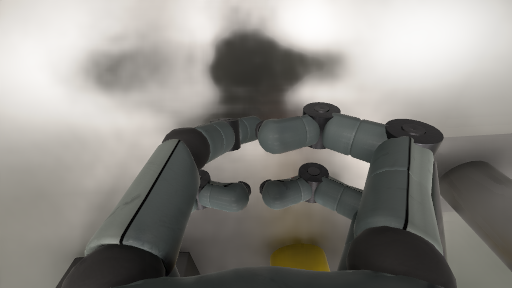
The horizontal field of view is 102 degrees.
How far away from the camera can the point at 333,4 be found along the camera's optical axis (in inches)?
4.28

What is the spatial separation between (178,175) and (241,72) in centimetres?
8.5

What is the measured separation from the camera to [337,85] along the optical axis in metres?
0.134

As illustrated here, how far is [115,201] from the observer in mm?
196

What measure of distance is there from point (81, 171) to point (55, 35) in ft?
0.349

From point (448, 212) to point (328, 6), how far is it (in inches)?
9.43

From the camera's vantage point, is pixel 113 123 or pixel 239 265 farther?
pixel 239 265

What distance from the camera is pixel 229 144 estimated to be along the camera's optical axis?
10.3 cm

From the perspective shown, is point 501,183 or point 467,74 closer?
point 467,74

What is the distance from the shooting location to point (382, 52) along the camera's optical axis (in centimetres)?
12.3

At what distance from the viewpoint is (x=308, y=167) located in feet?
0.382

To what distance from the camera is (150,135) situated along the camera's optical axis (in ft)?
0.504

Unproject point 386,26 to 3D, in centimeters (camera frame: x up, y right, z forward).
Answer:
(6.4, 7.2, 11.5)

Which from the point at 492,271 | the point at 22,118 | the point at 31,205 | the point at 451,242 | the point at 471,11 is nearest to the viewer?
the point at 471,11

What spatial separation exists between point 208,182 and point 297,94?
0.079 metres

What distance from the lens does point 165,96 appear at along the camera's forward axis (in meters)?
0.136

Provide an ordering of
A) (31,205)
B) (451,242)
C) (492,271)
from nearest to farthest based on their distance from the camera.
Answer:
(31,205) < (451,242) < (492,271)

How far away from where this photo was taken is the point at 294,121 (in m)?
0.087

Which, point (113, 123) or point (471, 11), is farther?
point (113, 123)

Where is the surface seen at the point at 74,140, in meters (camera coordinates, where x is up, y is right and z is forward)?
(0.003, -0.134, 0.155)

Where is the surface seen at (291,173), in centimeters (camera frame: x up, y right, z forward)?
(-2.5, 3.0, 17.9)

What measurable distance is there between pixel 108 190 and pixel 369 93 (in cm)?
22.4
